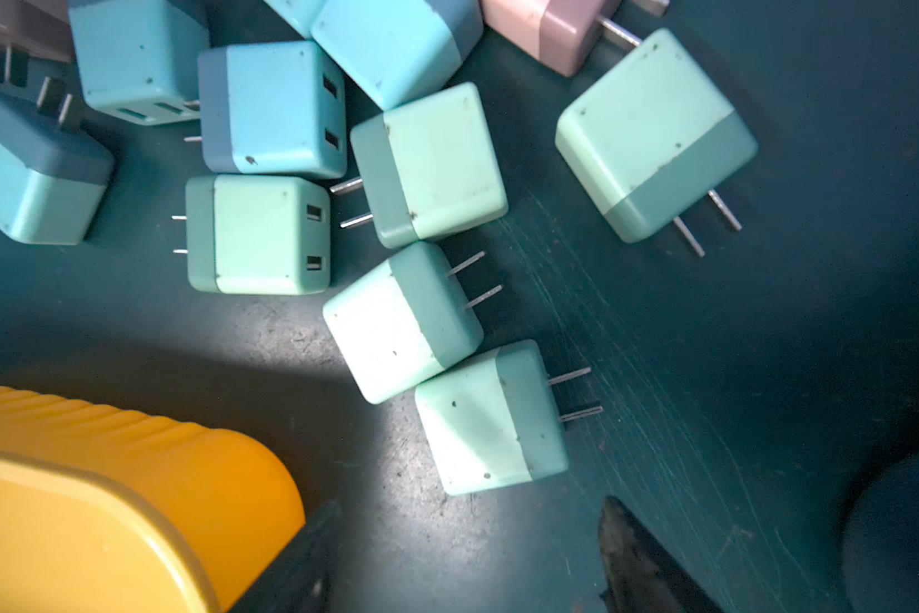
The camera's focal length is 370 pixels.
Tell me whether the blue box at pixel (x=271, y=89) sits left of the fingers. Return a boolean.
true

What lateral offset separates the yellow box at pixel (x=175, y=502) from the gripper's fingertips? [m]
left: 0.086m

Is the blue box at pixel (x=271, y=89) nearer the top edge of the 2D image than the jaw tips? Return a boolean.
true

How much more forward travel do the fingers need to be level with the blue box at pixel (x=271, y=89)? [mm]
~88mm

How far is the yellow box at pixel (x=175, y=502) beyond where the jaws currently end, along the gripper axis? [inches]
~0.5in

